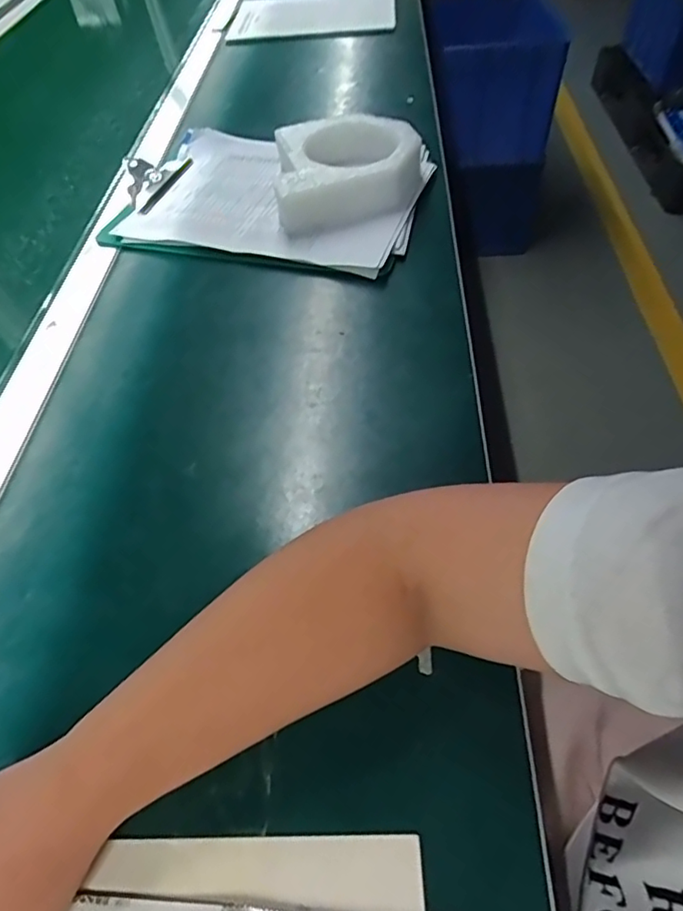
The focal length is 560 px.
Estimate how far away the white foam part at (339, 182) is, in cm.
59.3
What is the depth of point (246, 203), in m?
0.60
